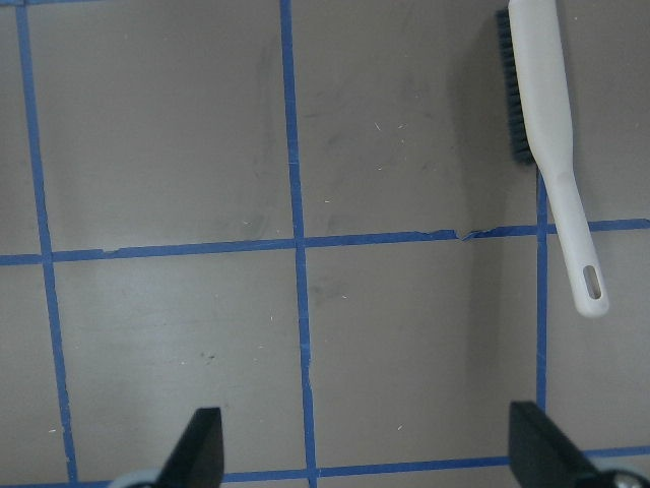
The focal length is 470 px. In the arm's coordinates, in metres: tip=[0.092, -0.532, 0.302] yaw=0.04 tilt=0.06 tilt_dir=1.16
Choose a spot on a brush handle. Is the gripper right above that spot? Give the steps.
Brush handle: at (590, 297)
Where the gripper would land: (334, 289)
Error right in the image ≈ 0.205 m
Error up in the image ≈ 0.001 m
Image right, in the arm's axes = (cos(yaw), sin(yaw)) = (cos(0.04), sin(0.04)) = (0.999, 0.040)
Image up, in the arm's axes = (-sin(yaw), cos(yaw)) = (-0.040, 0.999)
Move = error right * image right + error up * image up = 0.205 * (0.999, 0.040) + 0.001 * (-0.040, 0.999) = (0.205, 0.009) m
New position = tip + move = (0.092, -0.532) + (0.205, 0.009) = (0.297, -0.523) m
Distance to move = sqrt(0.205^2 + 0.009^2) = 0.205 m
Lined up (within 0.02 m)? 0.205 >= 0.02, so no
